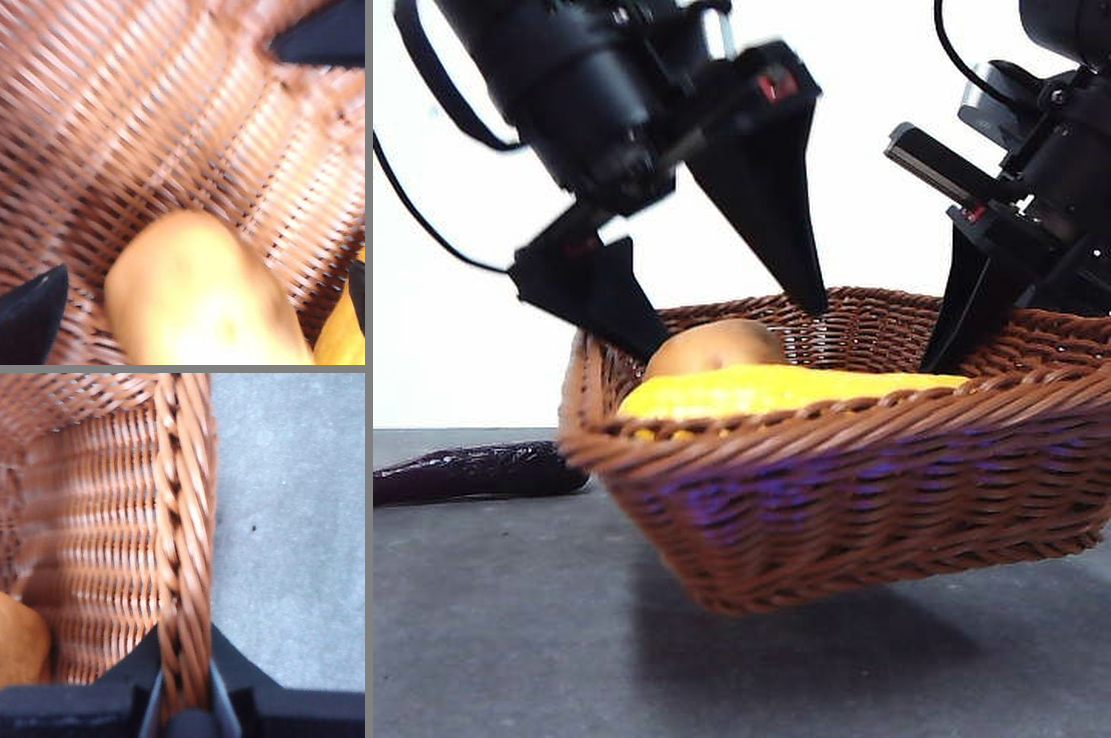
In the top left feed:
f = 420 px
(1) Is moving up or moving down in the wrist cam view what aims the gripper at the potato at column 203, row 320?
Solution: Down in the wrist-cam view.
